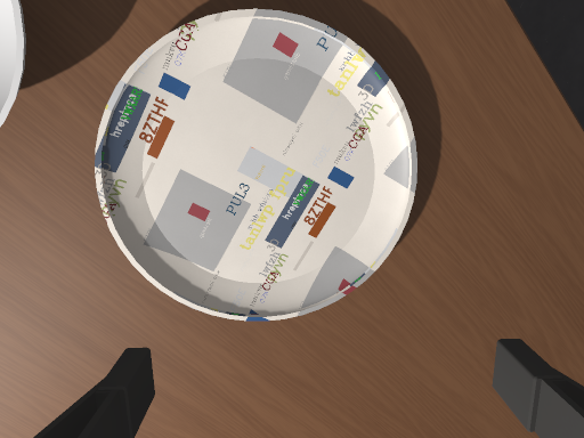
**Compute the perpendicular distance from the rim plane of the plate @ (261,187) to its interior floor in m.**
0.011 m

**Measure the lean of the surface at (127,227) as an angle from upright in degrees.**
59 degrees

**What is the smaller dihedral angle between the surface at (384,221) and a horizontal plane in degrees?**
26 degrees

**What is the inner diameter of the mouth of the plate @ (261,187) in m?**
0.185 m

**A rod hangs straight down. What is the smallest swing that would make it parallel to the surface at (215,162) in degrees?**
90 degrees

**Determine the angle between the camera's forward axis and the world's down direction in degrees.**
22 degrees

